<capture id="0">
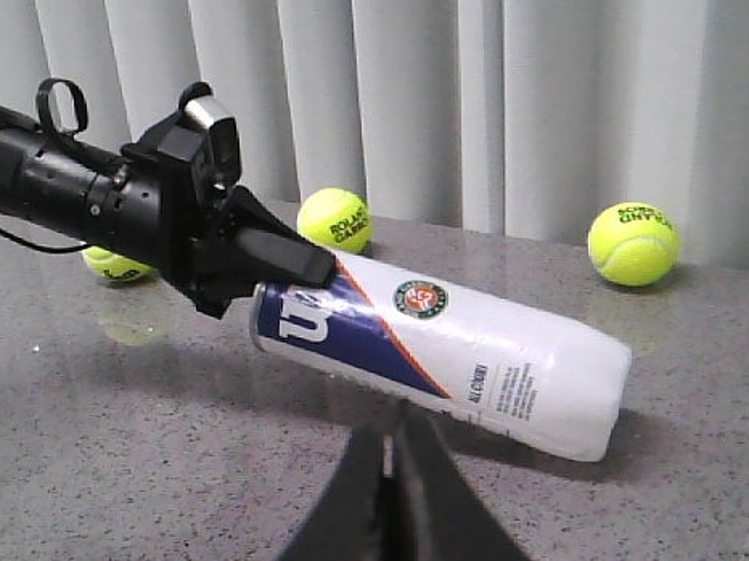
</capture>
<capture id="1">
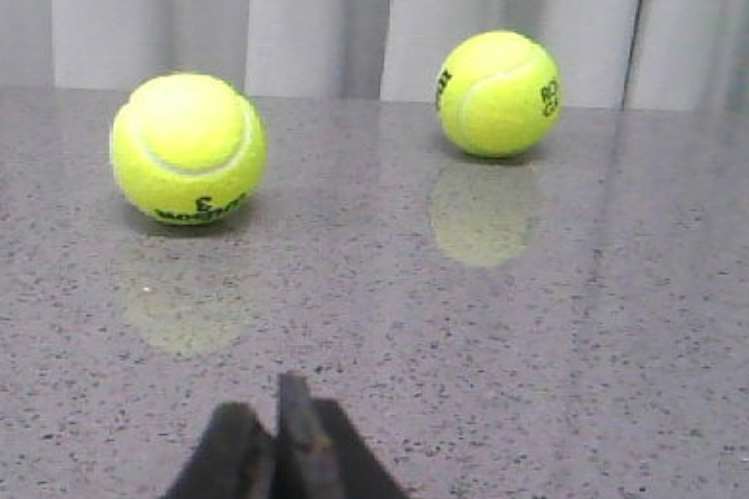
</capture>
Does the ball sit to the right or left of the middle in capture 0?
right
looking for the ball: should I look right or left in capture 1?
right
